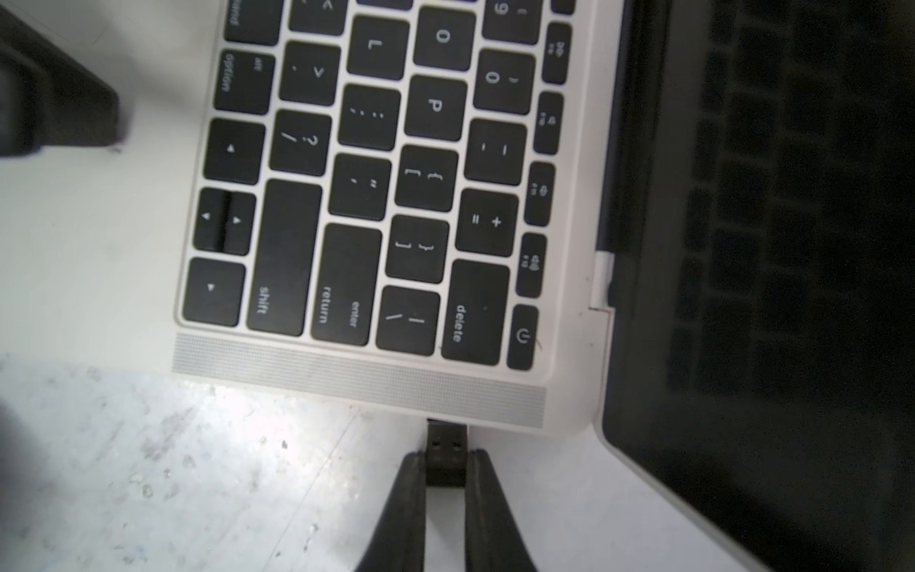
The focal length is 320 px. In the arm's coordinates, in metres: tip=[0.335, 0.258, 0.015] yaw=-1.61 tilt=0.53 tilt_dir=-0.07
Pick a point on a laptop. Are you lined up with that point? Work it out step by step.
Laptop: pixel (356, 381)
Where the gripper would land: (447, 468)
Error right in the image ≈ -0.026 m
Error up in the image ≈ 0.025 m
Image right, in the arm's axes = (cos(yaw), sin(yaw)) = (cos(-1.61), sin(-1.61)) = (-0.039, -0.999)
Image up, in the arm's axes = (-sin(yaw), cos(yaw)) = (0.999, -0.039)
Move = error right × image right + error up × image up = -0.026 × (-0.039, -0.999) + 0.025 × (0.999, -0.039) = (0.026, 0.025) m
Target = tip + move = (0.335, 0.258) + (0.026, 0.025) = (0.361, 0.283) m
Length of the move = √(0.026² + 0.025²) = 0.036 m
Lined up (within 0.02 m)? 0.036 ≥ 0.02, so no
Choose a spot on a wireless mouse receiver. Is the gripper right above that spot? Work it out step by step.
Wireless mouse receiver: pixel (447, 452)
Where the gripper would land: (447, 468)
Error right in the image ≈ 0.000 m
Error up in the image ≈ 0.006 m
Image right, in the arm's axes = (cos(yaw), sin(yaw)) = (cos(-1.61), sin(-1.61)) = (-0.039, -0.999)
Image up, in the arm's axes = (-sin(yaw), cos(yaw)) = (0.999, -0.039)
Move = error right × image right + error up × image up = 0.000 × (-0.039, -0.999) + 0.006 × (0.999, -0.039) = (0.006, 0.000) m
Target = tip + move = (0.335, 0.258) + (0.006, 0.000) = (0.341, 0.258) m
Length of the move = √(0.006² + 0.000²) = 0.006 m
Lined up (within 0.02 m)? 0.006 < 0.02, so yes
